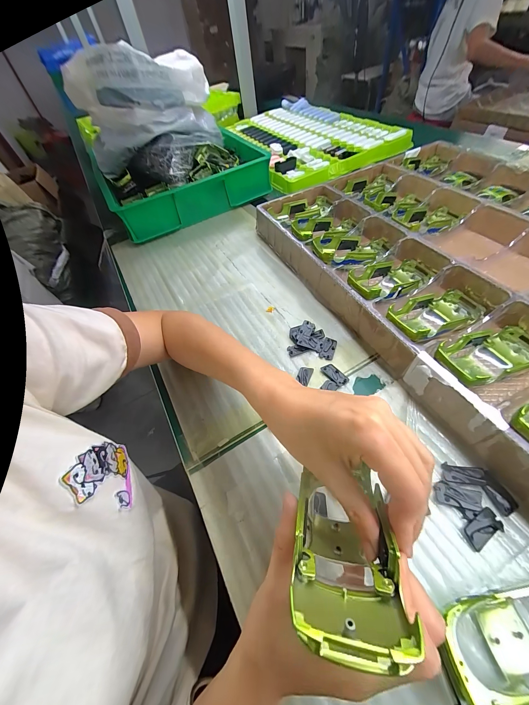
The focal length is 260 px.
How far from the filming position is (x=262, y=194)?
61.5 cm

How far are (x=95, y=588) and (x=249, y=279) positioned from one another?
16.18 inches

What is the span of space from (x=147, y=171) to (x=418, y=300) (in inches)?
26.91

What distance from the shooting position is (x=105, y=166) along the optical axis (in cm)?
64.3

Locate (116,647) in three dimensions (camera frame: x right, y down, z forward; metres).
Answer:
(-0.097, 0.194, 0.169)

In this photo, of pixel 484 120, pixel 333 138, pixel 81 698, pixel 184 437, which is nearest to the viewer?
pixel 81 698

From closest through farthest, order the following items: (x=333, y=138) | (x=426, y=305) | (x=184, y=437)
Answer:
1. (x=184, y=437)
2. (x=426, y=305)
3. (x=333, y=138)

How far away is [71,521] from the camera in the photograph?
182 mm

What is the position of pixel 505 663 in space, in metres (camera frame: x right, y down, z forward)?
(0.160, 0.206, 0.170)

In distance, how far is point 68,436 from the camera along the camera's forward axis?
0.201 meters

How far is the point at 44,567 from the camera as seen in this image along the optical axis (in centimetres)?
15.6

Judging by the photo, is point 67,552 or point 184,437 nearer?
point 67,552

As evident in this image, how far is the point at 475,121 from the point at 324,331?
1.694m

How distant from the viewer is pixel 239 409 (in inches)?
12.16

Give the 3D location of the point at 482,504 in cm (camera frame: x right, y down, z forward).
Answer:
(18.8, 13.1, 22.1)

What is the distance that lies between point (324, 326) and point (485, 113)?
1.680 metres

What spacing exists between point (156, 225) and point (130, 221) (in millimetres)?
50

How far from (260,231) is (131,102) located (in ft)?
1.209

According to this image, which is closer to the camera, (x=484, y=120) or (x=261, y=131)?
(x=261, y=131)

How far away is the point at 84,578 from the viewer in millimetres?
168

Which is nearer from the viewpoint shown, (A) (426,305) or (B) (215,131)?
(A) (426,305)

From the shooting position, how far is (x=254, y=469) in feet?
0.882

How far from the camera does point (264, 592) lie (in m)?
0.156
